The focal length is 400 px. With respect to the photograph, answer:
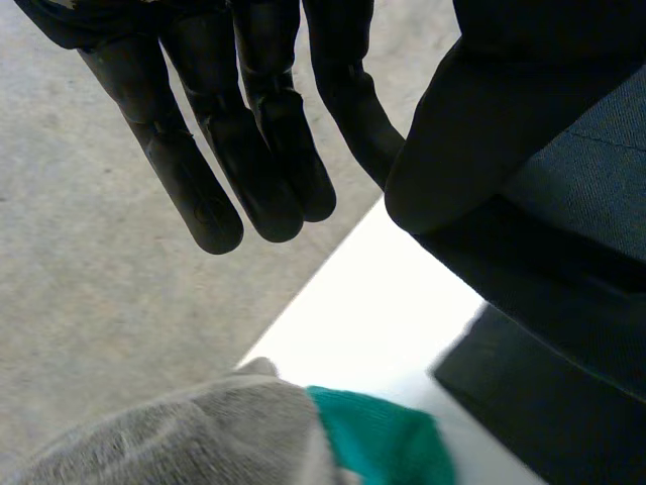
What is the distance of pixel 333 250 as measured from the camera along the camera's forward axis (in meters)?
0.652

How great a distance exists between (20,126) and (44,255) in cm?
16.1

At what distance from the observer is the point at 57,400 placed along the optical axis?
0.517m

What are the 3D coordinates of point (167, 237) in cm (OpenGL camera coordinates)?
(-22.1, 1.1, -55.7)

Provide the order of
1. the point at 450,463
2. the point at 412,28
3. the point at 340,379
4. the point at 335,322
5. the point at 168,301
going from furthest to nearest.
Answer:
1. the point at 412,28
2. the point at 168,301
3. the point at 335,322
4. the point at 340,379
5. the point at 450,463

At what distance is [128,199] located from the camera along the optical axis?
53.5cm

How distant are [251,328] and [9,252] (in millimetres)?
328

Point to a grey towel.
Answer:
(182,435)

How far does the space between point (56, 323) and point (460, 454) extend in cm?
51.3

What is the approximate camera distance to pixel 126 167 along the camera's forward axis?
1.747 ft

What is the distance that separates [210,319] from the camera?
58.5 centimetres

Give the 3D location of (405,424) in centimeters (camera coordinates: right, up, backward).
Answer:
(4.9, -10.8, -23.8)

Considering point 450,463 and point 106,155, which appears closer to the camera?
point 450,463

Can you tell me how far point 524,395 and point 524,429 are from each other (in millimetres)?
21

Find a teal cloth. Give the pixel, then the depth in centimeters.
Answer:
(380, 440), 23.8 centimeters

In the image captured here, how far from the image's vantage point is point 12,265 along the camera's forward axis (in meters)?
0.491

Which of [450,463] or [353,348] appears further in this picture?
[353,348]

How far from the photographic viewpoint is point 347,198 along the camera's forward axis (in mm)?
657

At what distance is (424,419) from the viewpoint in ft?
0.779
